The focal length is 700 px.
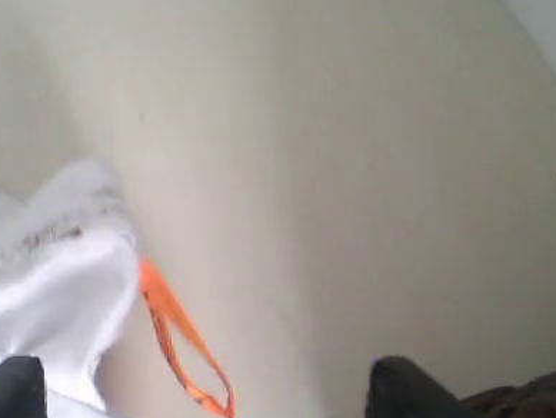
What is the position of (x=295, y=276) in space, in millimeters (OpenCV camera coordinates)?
(6, 25, 263)

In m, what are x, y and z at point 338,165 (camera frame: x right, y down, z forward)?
(0.025, -0.018, 0.296)

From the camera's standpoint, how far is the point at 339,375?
0.25 metres

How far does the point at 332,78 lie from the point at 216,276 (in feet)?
0.39

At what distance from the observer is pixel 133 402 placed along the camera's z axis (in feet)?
0.71

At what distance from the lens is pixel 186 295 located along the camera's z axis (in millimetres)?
242

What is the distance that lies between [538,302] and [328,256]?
94 millimetres

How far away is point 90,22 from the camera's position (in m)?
0.28

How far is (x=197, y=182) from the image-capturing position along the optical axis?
10.43 inches

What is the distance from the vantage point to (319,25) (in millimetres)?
334

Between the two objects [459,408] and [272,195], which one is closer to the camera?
[459,408]

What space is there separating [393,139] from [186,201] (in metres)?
0.10

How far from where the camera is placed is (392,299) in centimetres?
27.5

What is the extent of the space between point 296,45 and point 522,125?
0.12m

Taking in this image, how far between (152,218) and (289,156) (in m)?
0.07

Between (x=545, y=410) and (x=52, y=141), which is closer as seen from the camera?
(x=545, y=410)

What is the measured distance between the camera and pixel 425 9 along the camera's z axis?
36.7 cm

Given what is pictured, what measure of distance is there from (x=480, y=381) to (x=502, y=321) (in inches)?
1.19

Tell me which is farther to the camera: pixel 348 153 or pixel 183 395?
pixel 348 153

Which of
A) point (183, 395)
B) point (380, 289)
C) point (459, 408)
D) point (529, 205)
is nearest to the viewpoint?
point (459, 408)

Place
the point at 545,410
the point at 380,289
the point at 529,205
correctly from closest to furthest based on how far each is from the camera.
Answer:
the point at 545,410 → the point at 380,289 → the point at 529,205

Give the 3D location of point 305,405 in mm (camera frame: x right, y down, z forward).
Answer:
(9, 66, 240)

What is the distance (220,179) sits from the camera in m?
0.27
